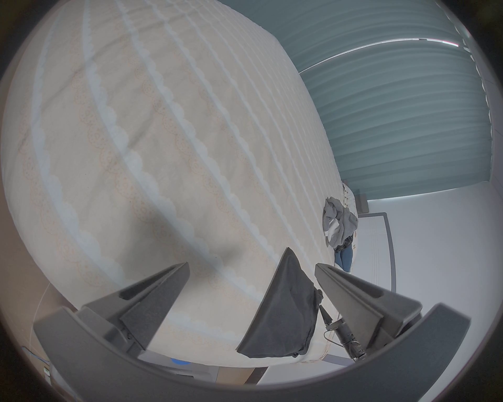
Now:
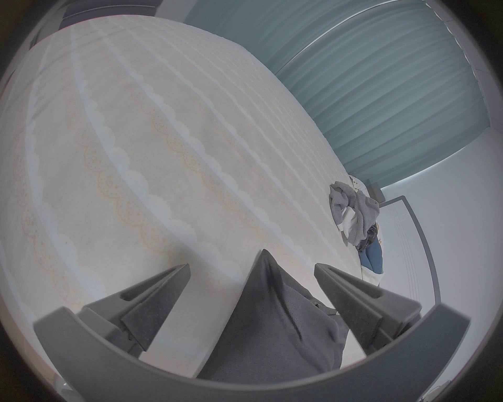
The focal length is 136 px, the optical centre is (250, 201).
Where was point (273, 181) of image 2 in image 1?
[296, 205]
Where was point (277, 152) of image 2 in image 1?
[300, 180]
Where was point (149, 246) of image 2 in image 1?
[253, 250]
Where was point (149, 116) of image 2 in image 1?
[243, 164]
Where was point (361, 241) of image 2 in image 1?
[338, 246]
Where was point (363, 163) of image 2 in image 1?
[357, 175]
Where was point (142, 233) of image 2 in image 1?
[250, 244]
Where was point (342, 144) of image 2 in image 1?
[342, 154]
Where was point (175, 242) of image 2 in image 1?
[261, 246]
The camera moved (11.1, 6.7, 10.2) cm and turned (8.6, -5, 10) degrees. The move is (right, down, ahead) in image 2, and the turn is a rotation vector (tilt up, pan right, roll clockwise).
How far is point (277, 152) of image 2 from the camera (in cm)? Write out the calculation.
Match in image 1: (300, 180)
Lens distortion: small
Corrected for the turn = (300, 180) rotated by (-8.6, 5, -10) degrees = (310, 191)
Parallax in y = 191 - 152 = 39 px
Pixels from centre = 191 - 201 = -10 px
Depth = (focal length * move down - pixels from centre * move ahead) / parallax = (136 * 6.7 - (-10) * 10.2) / 39 = (911.2 - (-102)) / 39 = 1013.2 / 39 = 26.0 cm
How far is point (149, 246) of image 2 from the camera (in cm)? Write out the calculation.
Match in image 1: (253, 250)
Lens distortion: too large to triangulate
Depth: about 8.4 cm
